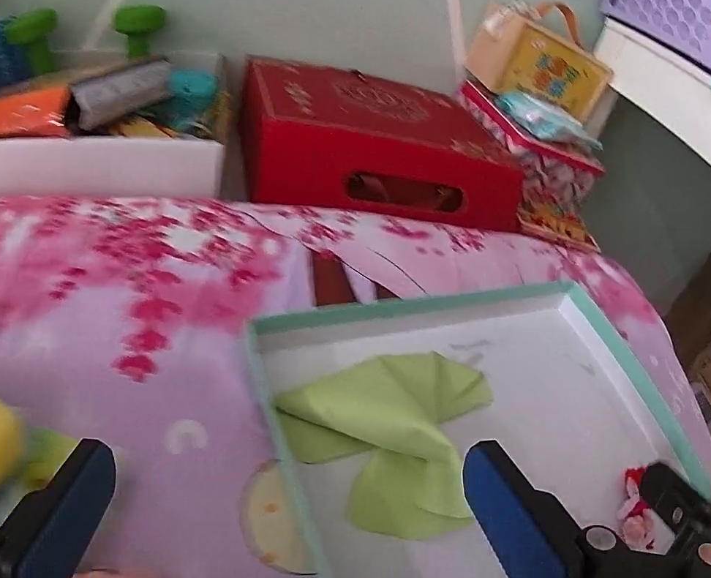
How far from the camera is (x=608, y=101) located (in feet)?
2.110

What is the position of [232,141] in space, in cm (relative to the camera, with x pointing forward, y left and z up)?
(55.1, 15.5, 19.5)

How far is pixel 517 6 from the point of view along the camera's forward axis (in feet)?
1.822

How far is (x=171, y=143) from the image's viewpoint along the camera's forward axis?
1.110ft

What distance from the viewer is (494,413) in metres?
0.276

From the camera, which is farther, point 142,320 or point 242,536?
point 142,320

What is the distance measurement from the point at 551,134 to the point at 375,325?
17.60 inches

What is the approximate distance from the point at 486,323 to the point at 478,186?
241 millimetres

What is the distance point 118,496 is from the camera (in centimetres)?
17.1

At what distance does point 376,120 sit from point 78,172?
0.318 meters

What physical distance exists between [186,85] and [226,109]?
125mm

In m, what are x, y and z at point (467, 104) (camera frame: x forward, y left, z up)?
(0.660, -0.185, 0.292)

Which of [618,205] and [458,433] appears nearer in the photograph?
[458,433]

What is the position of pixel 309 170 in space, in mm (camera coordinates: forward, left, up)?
(441, 44, 120)

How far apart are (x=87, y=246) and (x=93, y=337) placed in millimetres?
85

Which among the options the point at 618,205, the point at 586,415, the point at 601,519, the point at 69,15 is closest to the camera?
the point at 601,519

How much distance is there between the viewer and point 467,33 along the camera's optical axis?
631 mm

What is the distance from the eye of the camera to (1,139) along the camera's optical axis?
0.294 metres

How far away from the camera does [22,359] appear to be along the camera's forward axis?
7.85 inches

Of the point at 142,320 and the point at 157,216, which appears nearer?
the point at 142,320

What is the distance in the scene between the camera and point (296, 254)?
1.091 ft

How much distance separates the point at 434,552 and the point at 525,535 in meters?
0.147

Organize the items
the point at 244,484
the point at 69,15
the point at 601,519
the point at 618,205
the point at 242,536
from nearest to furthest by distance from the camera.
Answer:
the point at 242,536, the point at 244,484, the point at 601,519, the point at 69,15, the point at 618,205
